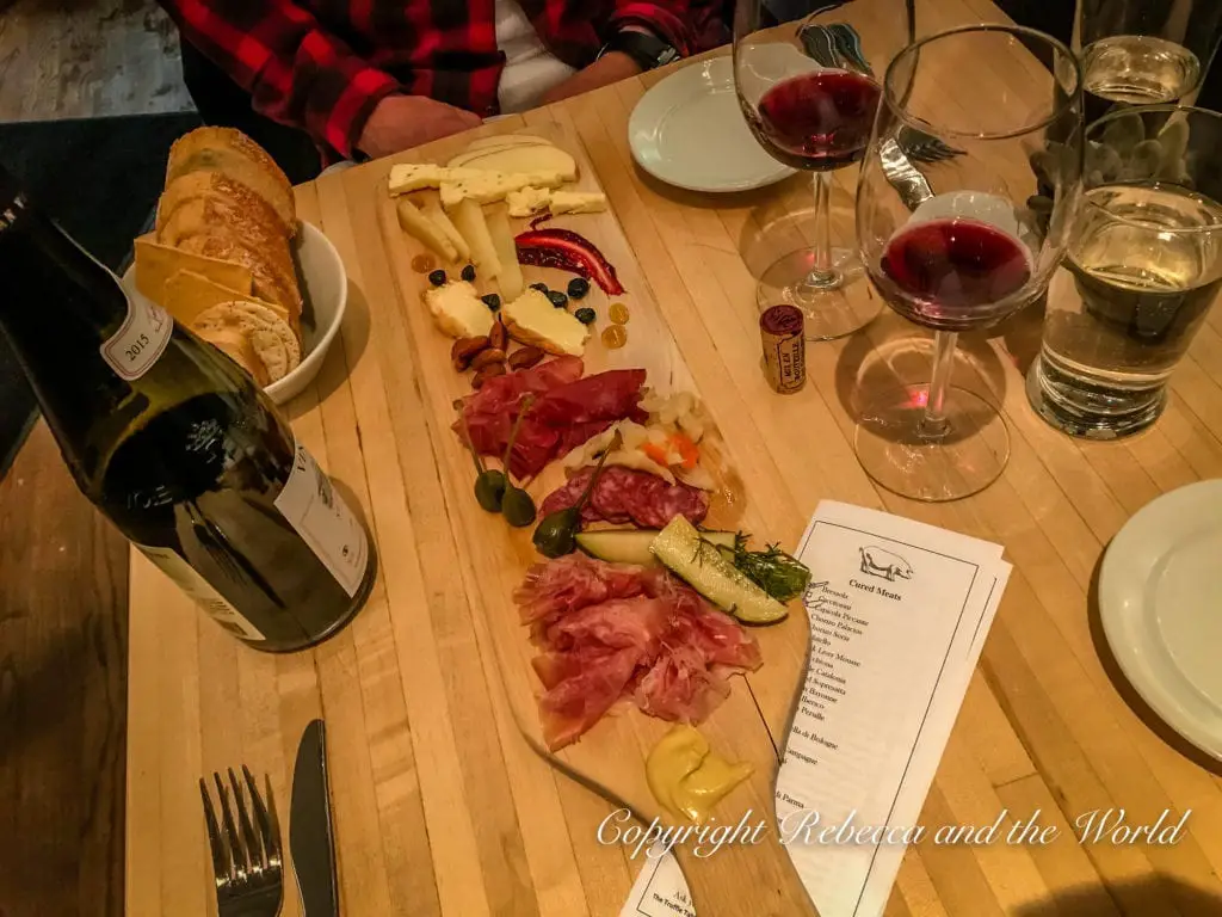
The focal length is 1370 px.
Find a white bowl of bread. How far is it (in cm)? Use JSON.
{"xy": [241, 262], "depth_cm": 67.3}
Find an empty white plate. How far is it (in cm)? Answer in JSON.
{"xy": [699, 134], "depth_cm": 78.5}
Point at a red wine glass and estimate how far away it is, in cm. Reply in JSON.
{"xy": [962, 235], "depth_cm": 56.0}
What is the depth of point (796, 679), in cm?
56.6
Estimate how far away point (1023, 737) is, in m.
0.543
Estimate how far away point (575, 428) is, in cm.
65.1
